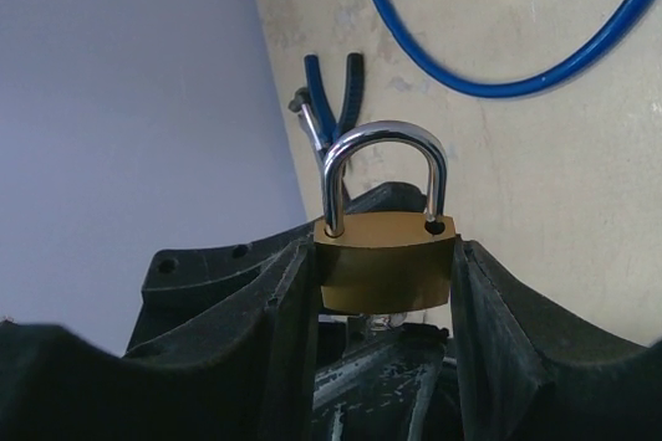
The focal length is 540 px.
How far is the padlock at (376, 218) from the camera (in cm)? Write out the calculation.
Real size ≈ 3.7 cm
Edge pixels: (313, 227), (441, 210)
Size in the image = √((441 − 313)² + (227 − 210)²) = 129 px
Depth = focal length × real size ÷ size in the image = 540 × 3.7 ÷ 129 = 15.5 cm
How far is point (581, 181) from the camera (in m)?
0.39
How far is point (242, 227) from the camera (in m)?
0.74
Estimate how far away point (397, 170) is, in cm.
56.5
